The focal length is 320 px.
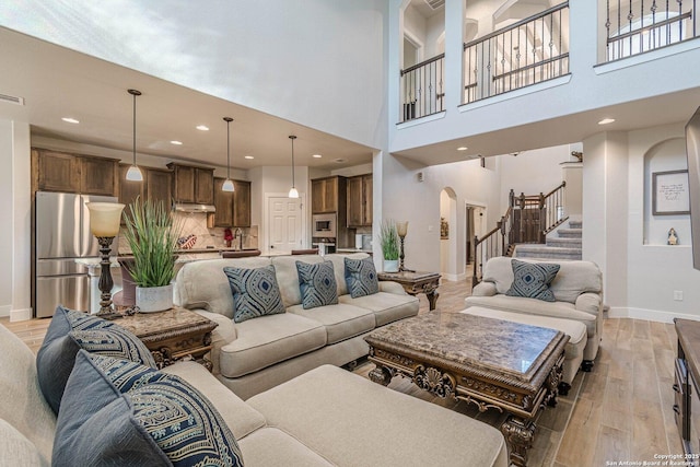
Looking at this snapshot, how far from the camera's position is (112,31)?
2658 mm

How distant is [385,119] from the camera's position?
18.0ft

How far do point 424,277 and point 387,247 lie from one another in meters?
0.59

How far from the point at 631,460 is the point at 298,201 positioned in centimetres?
632

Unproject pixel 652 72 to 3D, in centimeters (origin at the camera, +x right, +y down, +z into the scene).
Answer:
(314, -167, 331)

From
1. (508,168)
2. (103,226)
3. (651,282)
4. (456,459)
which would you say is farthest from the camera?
(508,168)

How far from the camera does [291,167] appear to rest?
7.08 meters

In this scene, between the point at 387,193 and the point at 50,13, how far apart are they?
4.31 metres

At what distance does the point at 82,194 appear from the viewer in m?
4.78

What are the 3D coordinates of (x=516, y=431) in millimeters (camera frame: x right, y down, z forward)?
(774, 918, 1479)

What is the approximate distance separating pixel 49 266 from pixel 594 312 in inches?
252

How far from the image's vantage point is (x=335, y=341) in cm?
254

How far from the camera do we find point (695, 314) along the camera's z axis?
405 centimetres

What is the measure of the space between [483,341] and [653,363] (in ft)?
7.04

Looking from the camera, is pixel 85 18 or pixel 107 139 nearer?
pixel 85 18

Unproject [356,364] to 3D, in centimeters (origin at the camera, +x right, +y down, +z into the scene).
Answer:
(5, 114, 277)

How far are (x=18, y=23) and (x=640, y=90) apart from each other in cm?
554

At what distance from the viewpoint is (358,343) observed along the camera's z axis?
2693 millimetres

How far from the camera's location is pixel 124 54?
8.91 ft

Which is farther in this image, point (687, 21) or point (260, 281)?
point (687, 21)

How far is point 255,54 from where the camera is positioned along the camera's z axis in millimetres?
3596

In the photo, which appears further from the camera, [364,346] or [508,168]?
[508,168]

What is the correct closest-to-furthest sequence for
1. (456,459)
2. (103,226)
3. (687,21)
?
(456,459) < (103,226) < (687,21)
